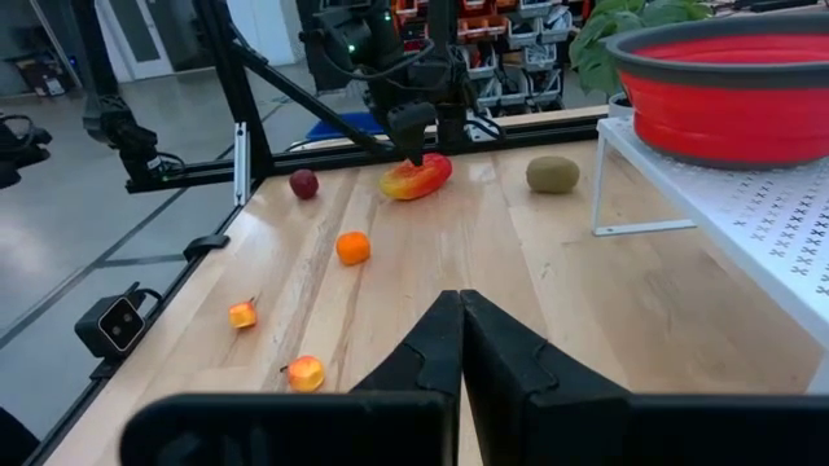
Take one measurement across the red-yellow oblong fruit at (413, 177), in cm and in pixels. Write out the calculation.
True span ≈ 11.5 cm
Edges: (380, 188), (451, 167)
Span in the image = √((451 - 380)² + (188 - 167)²) = 74 px
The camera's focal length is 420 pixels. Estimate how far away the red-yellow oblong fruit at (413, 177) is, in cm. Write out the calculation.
Distance = focal length × true span / span in the image = 420 × 11.5 / 74 = 65.3 cm
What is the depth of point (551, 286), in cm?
42.8
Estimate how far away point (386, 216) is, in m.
0.60
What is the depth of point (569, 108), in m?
2.38
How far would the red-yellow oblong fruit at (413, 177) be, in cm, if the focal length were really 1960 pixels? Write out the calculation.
Distance = focal length × true span / span in the image = 1960 × 11.5 / 74 = 304.6 cm
